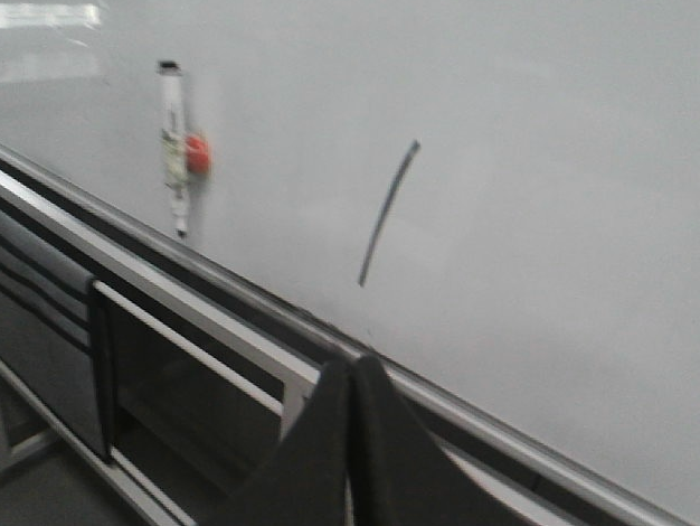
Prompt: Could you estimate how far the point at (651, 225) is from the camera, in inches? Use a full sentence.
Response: From the lens, the point at (651, 225) is about 9 inches away.

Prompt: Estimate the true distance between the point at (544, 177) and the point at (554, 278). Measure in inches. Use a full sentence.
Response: The 3D distance between the point at (544, 177) and the point at (554, 278) comes to 2 inches.

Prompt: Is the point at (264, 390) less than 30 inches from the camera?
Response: yes

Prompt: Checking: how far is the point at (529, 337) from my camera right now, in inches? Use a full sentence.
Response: The estimated depth of the point at (529, 337) from the camera is 12 inches.

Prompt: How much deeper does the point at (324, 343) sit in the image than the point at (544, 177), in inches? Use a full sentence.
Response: Taking the point at (544, 177) as the reference, the point at (324, 343) is farther away by 5 inches.

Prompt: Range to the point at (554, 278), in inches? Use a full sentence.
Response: The point at (554, 278) appears at a camera distance of 11 inches.

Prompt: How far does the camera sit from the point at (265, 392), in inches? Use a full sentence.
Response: The point at (265, 392) has a depth from the camera of 19 inches.

